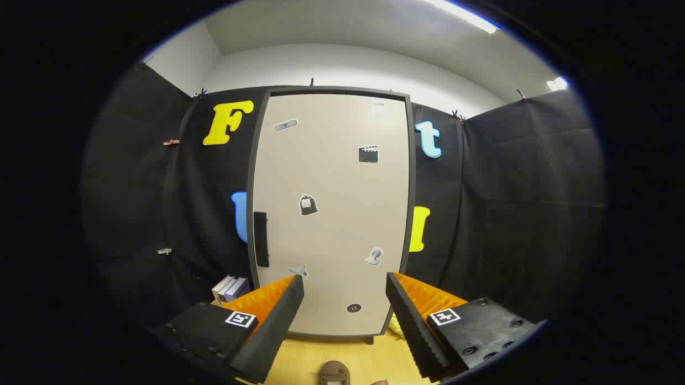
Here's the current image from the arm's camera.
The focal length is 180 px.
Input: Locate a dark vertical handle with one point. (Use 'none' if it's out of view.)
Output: (260, 239)
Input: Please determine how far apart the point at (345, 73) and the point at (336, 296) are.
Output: 1335 millimeters
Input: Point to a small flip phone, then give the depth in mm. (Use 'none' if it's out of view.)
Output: none
